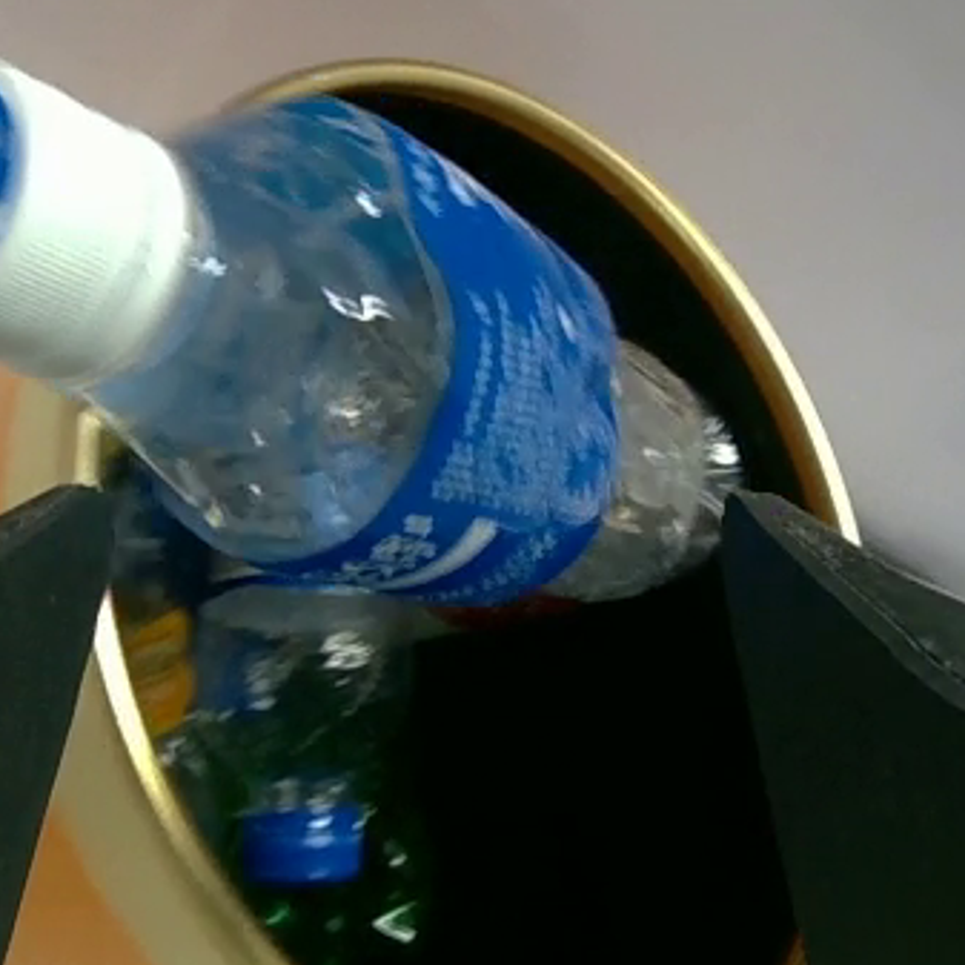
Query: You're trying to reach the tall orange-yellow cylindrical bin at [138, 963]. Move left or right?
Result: left
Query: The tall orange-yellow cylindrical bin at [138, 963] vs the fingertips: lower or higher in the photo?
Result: lower
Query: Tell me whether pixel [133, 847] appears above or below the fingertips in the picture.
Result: below
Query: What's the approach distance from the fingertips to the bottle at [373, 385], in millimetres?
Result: approx. 24 mm
